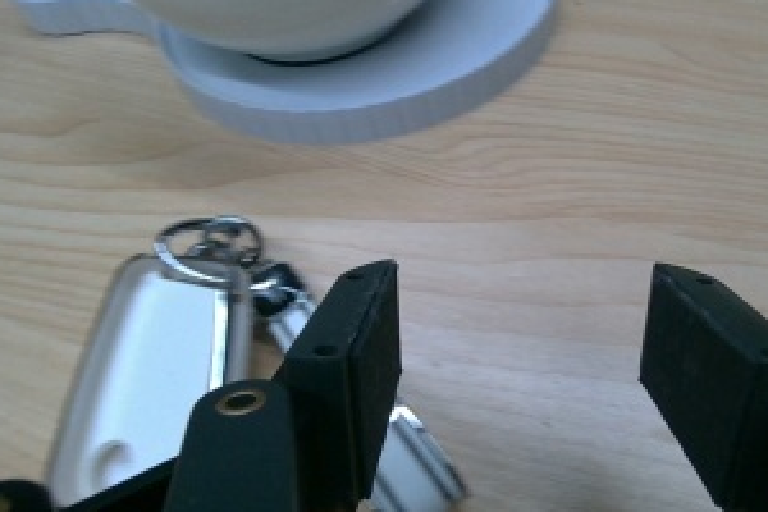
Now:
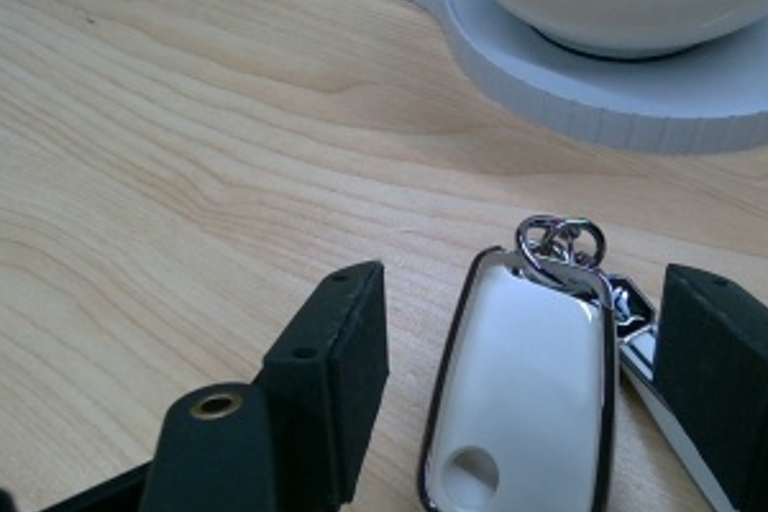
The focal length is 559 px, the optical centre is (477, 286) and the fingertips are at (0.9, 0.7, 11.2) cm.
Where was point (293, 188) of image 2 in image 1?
[3, 232]
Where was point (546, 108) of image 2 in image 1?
[241, 119]
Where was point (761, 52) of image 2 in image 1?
[439, 33]
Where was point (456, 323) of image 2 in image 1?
[97, 328]
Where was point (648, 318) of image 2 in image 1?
[297, 295]
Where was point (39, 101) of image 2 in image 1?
out of view
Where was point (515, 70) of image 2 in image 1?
[213, 88]
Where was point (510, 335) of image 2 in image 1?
[157, 332]
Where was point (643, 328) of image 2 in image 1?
[292, 305]
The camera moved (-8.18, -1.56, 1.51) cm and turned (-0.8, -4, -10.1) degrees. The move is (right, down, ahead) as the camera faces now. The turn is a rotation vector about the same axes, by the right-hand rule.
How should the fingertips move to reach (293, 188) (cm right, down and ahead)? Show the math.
In image 1: (3, 232)
Lens distortion: small
Corrected for the turn = (3, 232) rotated by (0.8, 4, 10.1) degrees = (82, 152)
Parallax in x = 82 − 293 = -211 px
Pixels from centre = 82 − 477 = -395 px
Depth = (focal length × move right − pixels from centre × move ahead) / parallax = (559 × (-8.18) − (-395) × 1.51) / (-211) = (-4572.62 − (-596.45)) / (-211) = -3976.17 / (-211) = 18.8 cm
Right of the camera = (x − centre x) × depth / focal length = (293 − 477) × 18.8 / 559 = -6.2 cm
Down from the camera = (y − centre y) × depth / focal length = (188 − 286) × 18.8 / 559 = -3.3 cm
From the fingertips = (right, down, depth) − fingertips = (-6.2, -3.3, 18.8) − (0.9, 0.7, 11.2) = (-7.1, -4.0, 7.6) cm
Is that point where the fingertips would close? no
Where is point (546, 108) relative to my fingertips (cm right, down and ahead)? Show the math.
In image 1: (241, 119)
Lens distortion: small
Corrected for the turn = (241, 119) rotated by (0.8, 4, 10.1) degrees = (317, 80)
Parallax in x = 317 − 546 = -229 px
Pixels from centre = 317 − 477 = -160 px
Depth = (focal length × move right − pixels from centre × move ahead) / parallax = (559 × (-8.18) − (-160) × 1.51) / (-229) = (-4572.62 − (-241.6)) / (-229) = -4331.02 / (-229) = 18.9 cm
Right of the camera = (x − centre x) × depth / focal length = (546 − 477) × 18.9 / 559 = 2.3 cm
Down from the camera = (y − centre y) × depth / focal length = (108 − 286) × 18.9 / 559 = -6.0 cm
From the fingertips = (right, down, depth) − fingertips = (2.3, -6.0, 18.9) − (0.9, 0.7, 11.2) = (1.4, -6.7, 7.7) cm
Is that point where the fingertips would close? no
